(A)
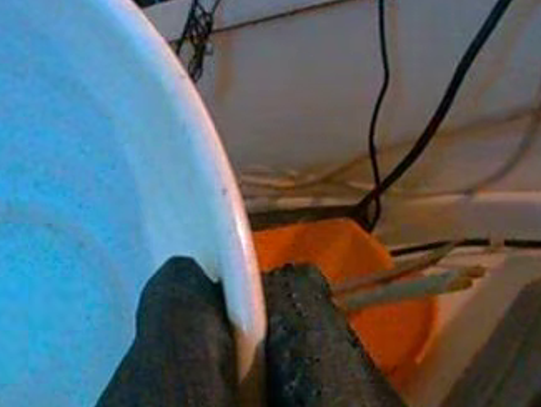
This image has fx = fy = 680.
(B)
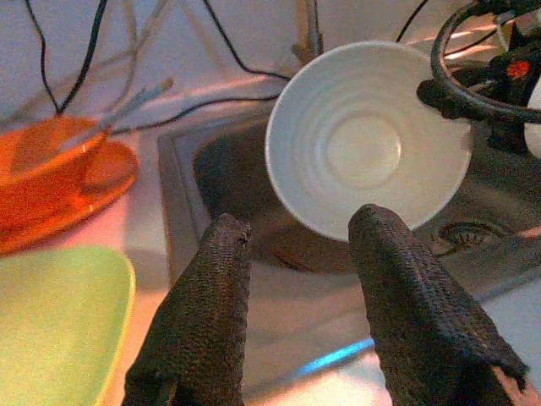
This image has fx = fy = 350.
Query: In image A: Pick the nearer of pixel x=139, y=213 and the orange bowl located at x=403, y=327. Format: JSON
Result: {"answer": "pixel x=139, y=213"}
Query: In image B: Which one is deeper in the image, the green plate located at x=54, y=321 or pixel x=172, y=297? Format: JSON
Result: {"answer": "green plate located at x=54, y=321"}
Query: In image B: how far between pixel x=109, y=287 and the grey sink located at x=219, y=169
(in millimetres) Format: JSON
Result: {"answer_mm": 261}
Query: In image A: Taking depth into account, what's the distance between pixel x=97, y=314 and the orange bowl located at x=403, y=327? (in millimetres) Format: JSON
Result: {"answer_mm": 291}
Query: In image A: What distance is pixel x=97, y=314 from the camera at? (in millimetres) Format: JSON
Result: {"answer_mm": 132}
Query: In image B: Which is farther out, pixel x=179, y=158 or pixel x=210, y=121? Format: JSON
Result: {"answer": "pixel x=210, y=121"}
